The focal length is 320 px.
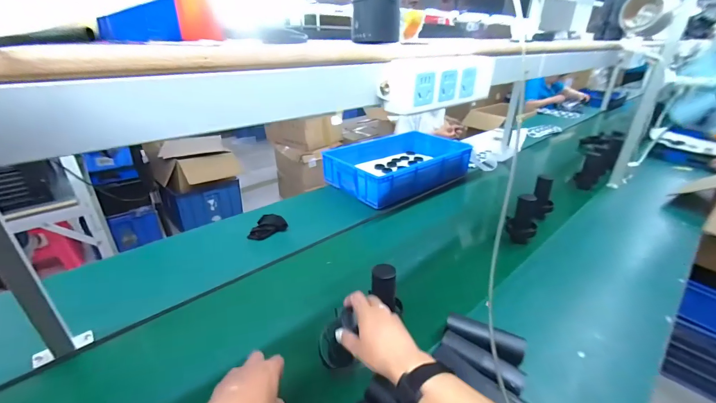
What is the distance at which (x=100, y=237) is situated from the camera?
4.477 feet

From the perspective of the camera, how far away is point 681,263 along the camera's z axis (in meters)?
1.032

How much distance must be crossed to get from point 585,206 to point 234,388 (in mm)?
1620

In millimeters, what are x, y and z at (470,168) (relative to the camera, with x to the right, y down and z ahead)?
(571, -168, 1640)

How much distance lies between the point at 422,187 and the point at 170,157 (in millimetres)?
1764

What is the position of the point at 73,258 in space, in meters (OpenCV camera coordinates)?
(-1.793, 0.360, 2.026)

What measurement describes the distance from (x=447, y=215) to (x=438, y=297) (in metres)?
0.472

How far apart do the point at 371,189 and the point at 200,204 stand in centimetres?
166.0

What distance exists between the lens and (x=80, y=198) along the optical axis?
1.286 metres

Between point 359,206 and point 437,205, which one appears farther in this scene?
point 437,205

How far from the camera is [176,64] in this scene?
0.207 m

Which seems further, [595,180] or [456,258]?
[456,258]

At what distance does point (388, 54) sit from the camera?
0.364 meters

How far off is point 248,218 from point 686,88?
2.070 m

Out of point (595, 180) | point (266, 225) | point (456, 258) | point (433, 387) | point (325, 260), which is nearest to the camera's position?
point (433, 387)

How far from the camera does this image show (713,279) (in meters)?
1.305

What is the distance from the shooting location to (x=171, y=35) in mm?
301

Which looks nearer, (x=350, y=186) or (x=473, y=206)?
(x=350, y=186)

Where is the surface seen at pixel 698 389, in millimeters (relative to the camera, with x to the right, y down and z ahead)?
(1415, 781, 1338)

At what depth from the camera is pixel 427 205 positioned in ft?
6.087

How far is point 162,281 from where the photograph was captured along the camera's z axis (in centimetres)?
93.2

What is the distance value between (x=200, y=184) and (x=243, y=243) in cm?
149.9

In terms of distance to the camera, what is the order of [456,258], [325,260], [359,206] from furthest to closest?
[456,258] > [359,206] > [325,260]
